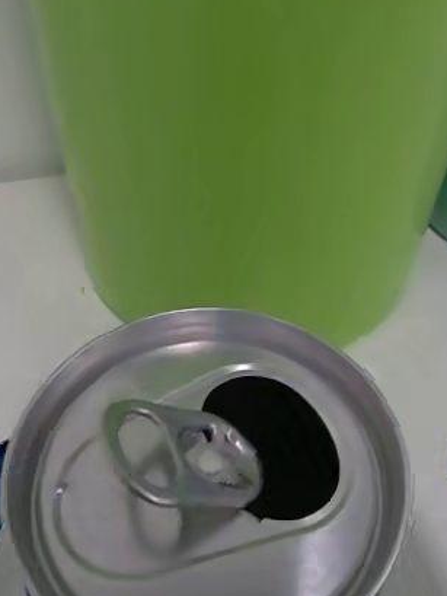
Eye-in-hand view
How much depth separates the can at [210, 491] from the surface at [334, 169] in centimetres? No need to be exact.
9 centimeters

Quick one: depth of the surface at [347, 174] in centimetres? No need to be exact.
16 centimeters

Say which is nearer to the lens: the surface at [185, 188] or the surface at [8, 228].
The surface at [185, 188]

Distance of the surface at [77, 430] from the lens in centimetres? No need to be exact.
8 centimeters

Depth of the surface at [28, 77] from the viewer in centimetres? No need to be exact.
28 centimeters

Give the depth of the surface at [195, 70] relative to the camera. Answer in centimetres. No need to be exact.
14 centimeters

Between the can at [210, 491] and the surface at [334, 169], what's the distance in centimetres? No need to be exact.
11 centimeters

